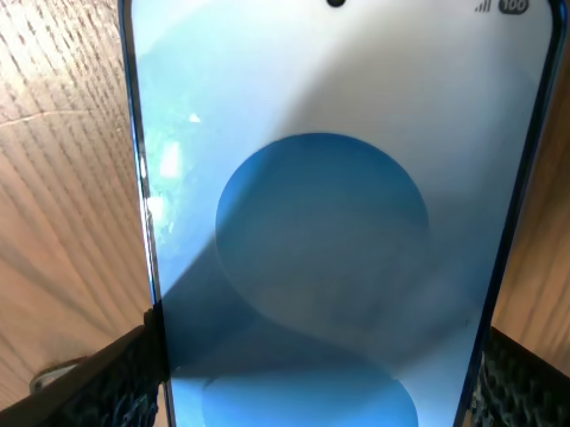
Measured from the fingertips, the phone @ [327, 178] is 5cm away.
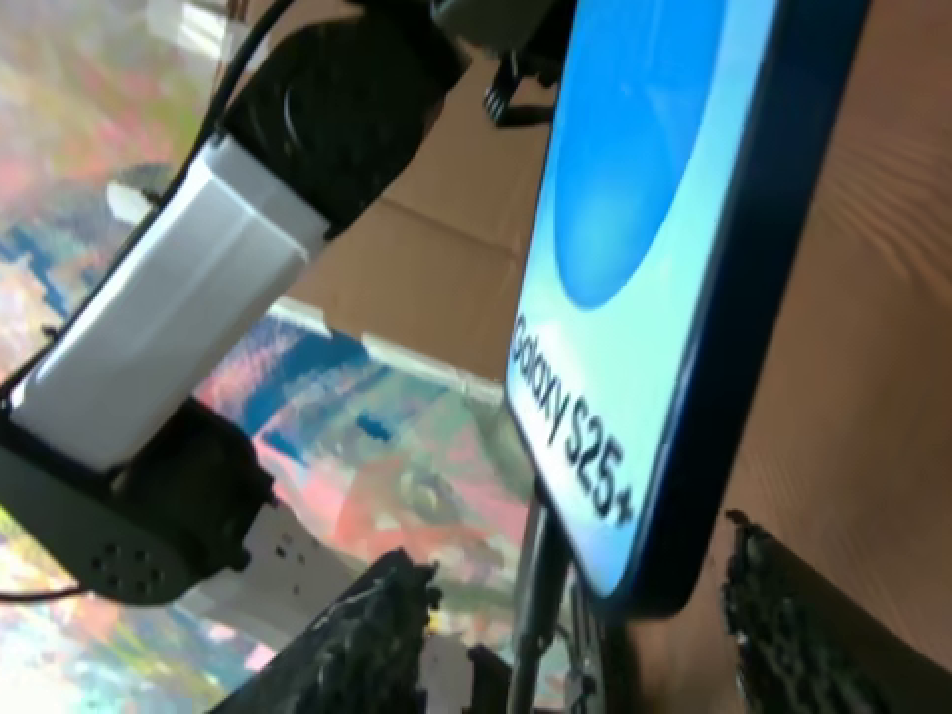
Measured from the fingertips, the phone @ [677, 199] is 6cm away.
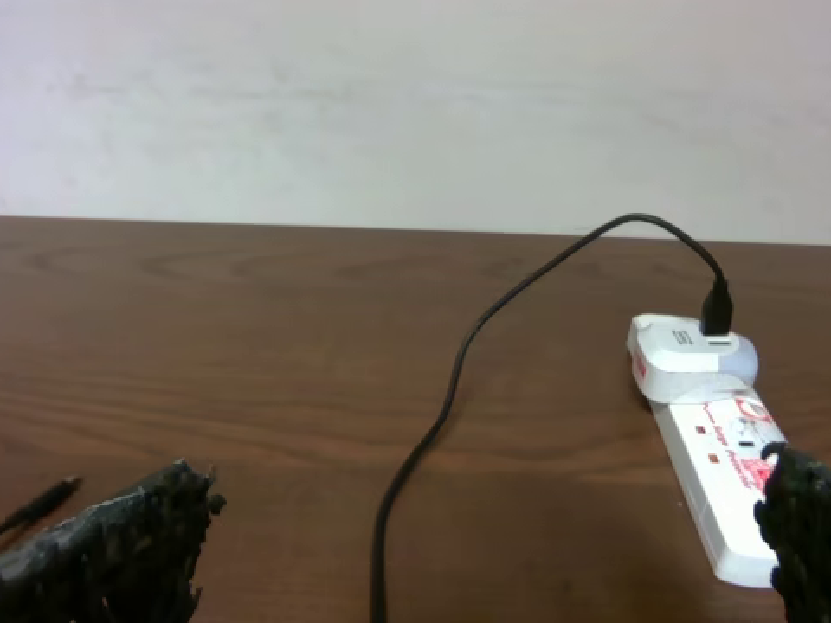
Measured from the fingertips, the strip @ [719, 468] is 24cm away.
